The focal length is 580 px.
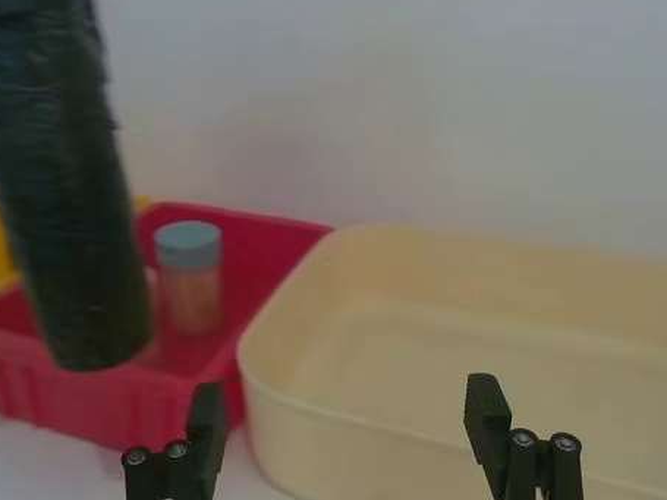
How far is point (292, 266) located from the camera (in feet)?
1.520

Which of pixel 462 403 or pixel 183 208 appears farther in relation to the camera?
pixel 183 208

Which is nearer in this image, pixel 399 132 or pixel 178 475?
pixel 178 475

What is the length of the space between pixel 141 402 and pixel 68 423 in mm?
73

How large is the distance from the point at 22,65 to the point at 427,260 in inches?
12.53

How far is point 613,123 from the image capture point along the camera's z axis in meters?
0.409

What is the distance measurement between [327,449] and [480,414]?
12.6cm

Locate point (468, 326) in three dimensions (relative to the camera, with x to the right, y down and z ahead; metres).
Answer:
(0.101, 0.058, 0.438)

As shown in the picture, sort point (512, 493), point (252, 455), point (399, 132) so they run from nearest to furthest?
point (512, 493) < point (252, 455) < point (399, 132)

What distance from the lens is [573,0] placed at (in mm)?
387

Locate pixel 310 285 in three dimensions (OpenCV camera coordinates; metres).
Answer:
(-0.017, 0.026, 0.421)

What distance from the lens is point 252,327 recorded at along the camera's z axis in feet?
1.072

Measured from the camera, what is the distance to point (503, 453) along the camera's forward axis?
5.76 inches

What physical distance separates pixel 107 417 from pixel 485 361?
0.820 ft

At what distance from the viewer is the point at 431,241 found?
0.435 m

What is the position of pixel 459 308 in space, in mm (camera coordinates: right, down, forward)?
(96, 45, 443)

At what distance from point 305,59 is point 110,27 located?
179mm

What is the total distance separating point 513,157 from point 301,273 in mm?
183

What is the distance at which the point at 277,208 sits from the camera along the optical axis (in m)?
0.516

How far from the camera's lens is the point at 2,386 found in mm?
318

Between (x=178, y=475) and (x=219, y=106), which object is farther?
(x=219, y=106)

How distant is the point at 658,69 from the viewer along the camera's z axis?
0.387m

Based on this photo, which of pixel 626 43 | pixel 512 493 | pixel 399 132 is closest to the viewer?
pixel 512 493
